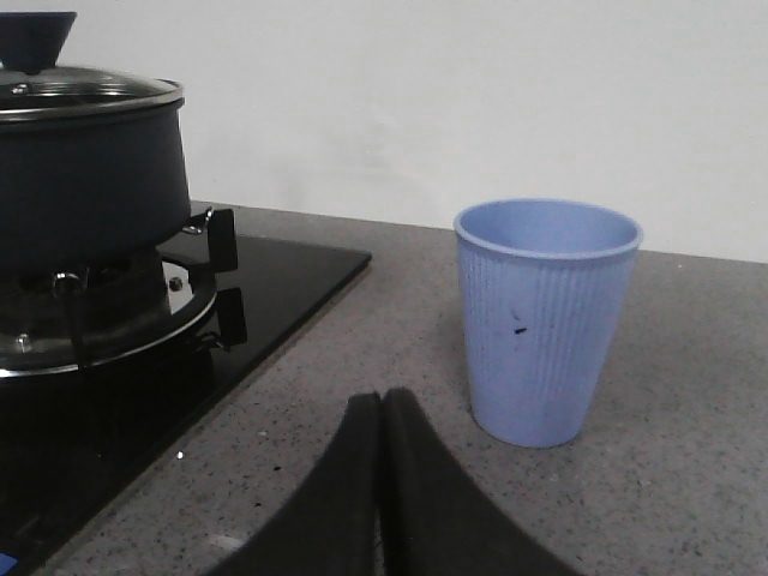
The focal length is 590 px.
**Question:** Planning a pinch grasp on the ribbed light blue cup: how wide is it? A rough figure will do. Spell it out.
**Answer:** sixty-five millimetres

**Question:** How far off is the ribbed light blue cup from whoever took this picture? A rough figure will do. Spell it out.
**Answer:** two hundred thirty millimetres

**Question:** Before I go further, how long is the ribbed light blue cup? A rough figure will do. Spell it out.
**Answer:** one hundred twenty-three millimetres

